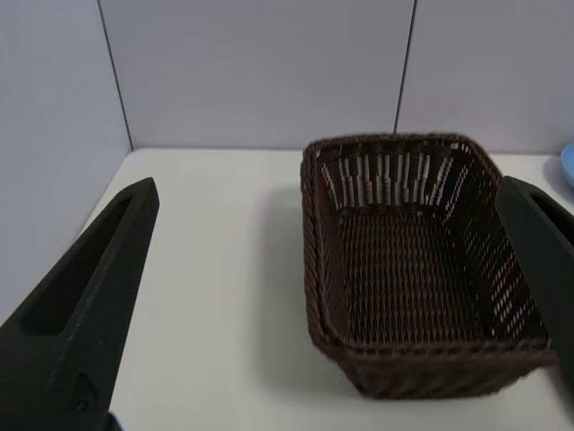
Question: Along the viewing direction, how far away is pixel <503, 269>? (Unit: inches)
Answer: 16.0 inches.

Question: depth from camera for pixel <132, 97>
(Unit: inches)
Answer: 25.7 inches.

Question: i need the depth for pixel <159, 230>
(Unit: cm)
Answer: 55.3 centimeters.

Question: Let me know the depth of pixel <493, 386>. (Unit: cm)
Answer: 34.7 centimeters.

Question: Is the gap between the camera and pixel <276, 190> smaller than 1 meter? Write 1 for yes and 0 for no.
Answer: 1

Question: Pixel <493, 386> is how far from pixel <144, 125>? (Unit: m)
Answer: 0.571 meters.

